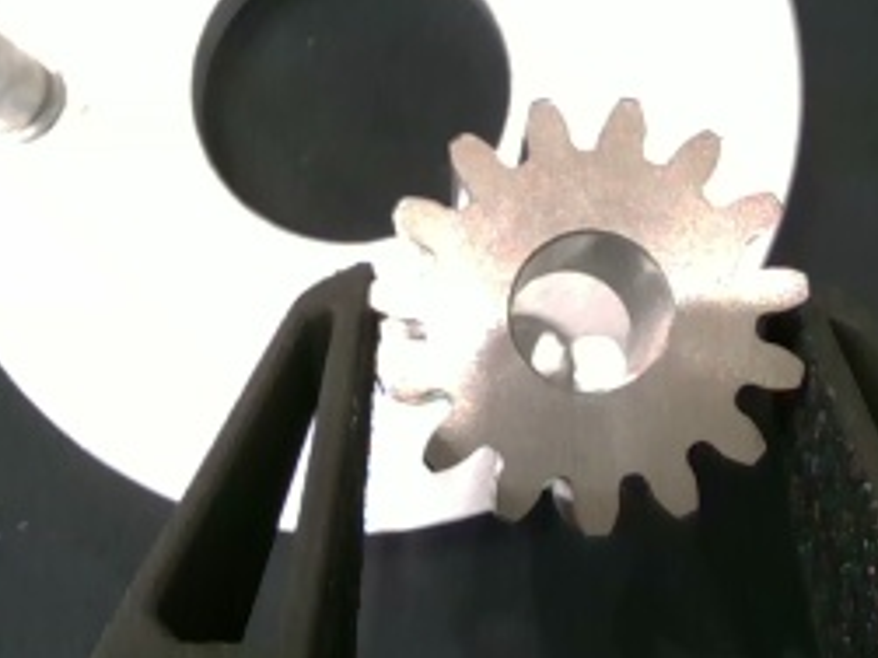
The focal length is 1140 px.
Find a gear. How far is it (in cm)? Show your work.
Location: (487, 309)
Edges: (591, 152), (591, 530)
Apparent size = 530 − 152 = 378 px
Real size ≈ 3.5 cm
Depth = focal length × real size / apparent size = 1140 × 3.5 / 378 = 10.6 cm
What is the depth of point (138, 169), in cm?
17.9
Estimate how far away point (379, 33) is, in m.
0.186
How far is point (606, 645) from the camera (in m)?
0.173
